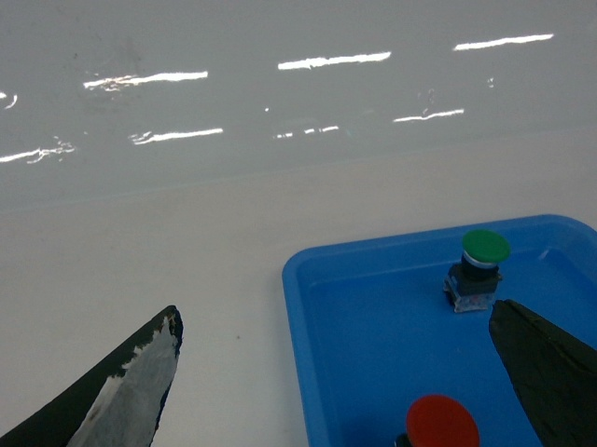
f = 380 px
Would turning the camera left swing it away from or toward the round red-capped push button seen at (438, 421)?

away from

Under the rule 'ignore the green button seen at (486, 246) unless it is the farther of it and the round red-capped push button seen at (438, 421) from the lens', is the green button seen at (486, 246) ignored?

no

